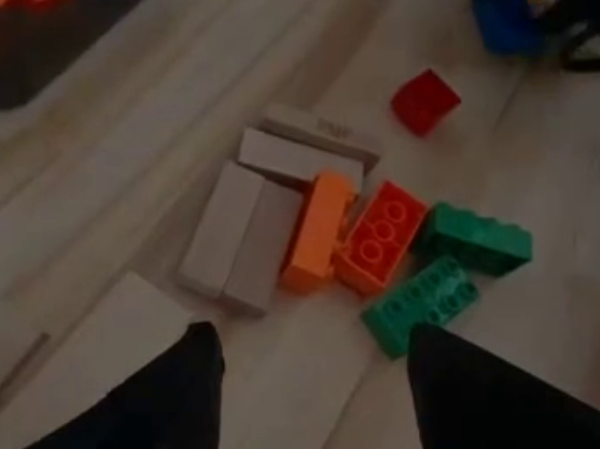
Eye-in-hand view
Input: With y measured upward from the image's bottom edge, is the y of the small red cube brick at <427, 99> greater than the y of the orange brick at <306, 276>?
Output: Yes
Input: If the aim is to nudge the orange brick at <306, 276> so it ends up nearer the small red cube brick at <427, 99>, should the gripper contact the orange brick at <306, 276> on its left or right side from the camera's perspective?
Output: Left
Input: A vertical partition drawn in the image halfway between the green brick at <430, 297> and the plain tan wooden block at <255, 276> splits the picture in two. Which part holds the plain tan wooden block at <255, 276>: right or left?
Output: Left
